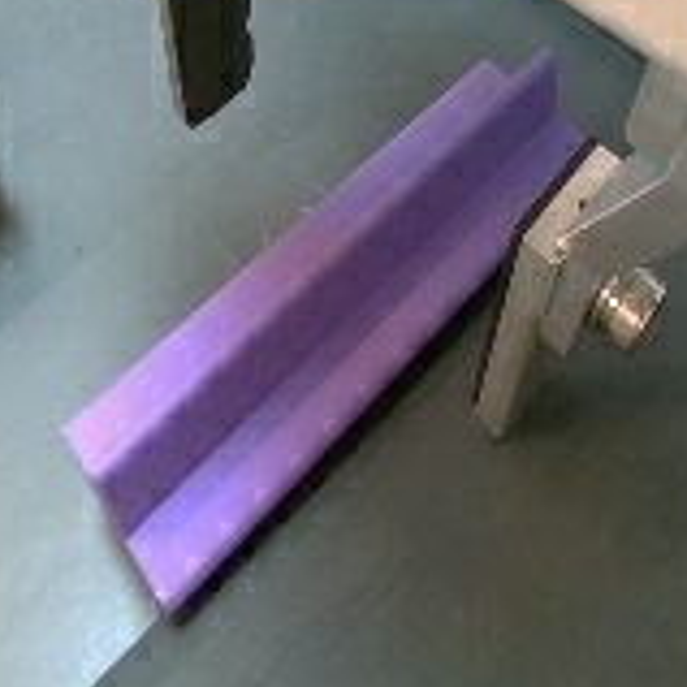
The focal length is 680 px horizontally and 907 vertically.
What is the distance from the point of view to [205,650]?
151 millimetres

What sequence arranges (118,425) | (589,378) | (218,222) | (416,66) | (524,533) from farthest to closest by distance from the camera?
1. (416,66)
2. (218,222)
3. (589,378)
4. (524,533)
5. (118,425)

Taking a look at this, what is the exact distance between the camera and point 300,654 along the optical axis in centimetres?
15.2

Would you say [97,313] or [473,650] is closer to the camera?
[473,650]

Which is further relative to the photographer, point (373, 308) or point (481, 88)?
point (481, 88)

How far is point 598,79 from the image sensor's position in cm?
25.2

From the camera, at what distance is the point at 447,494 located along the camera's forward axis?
6.79 inches

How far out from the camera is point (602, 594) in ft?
0.540

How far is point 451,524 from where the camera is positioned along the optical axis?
0.169 meters

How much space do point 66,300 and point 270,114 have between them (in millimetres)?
86

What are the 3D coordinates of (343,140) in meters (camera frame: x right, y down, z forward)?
(0.000, -0.053, 0.235)

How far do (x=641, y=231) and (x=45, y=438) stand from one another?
15.2 cm

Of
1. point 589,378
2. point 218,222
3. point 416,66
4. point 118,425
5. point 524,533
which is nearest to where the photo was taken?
point 118,425

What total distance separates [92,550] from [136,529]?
0.035 m

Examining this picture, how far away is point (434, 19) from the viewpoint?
0.266m

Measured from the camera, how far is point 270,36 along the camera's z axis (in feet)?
0.851

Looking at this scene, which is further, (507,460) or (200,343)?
(507,460)

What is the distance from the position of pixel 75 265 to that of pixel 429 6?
6.18 inches

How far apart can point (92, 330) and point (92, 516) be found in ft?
0.150

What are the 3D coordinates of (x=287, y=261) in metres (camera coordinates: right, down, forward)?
(-0.014, -0.015, 0.161)

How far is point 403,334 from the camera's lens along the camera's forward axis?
0.544 feet

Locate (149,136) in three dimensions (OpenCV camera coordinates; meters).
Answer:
(-0.068, -0.055, 0.234)

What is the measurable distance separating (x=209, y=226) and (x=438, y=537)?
10.5 centimetres
